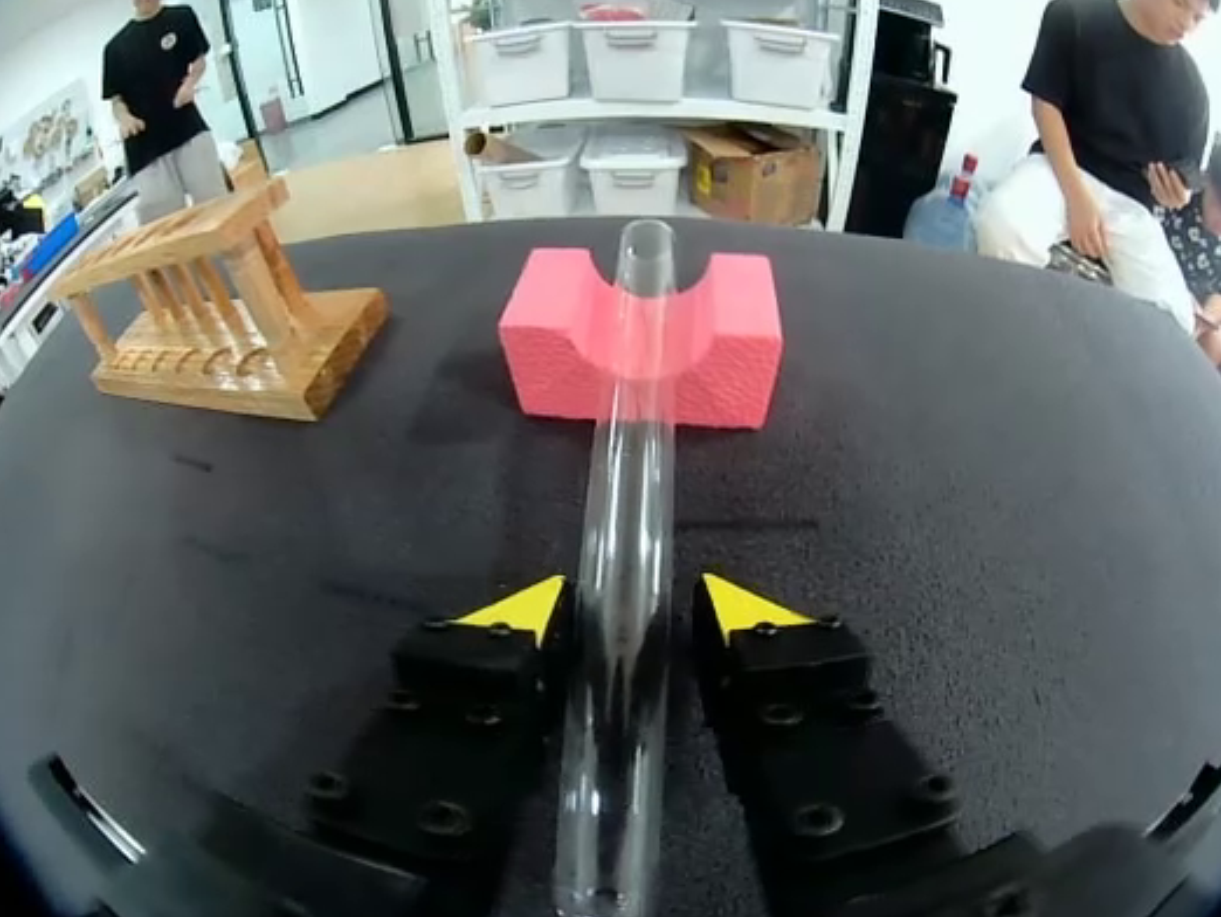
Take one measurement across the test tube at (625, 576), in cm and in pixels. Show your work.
Real span ≈ 2.1 cm
Edge pixels: (578, 573), (671, 580)
Span in the image = √((671 − 578)² + (580 − 573)²) = 93 px
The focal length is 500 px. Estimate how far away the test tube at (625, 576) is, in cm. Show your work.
Depth = focal length × real span ÷ span in the image = 500 × 2.1 ÷ 93 = 11.3 cm
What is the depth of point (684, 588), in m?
0.12
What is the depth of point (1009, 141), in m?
1.38
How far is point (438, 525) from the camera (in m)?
0.13
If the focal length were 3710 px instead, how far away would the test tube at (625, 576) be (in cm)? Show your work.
Depth = focal length × real span ÷ span in the image = 3710 × 2.1 ÷ 93 = 83.8 cm
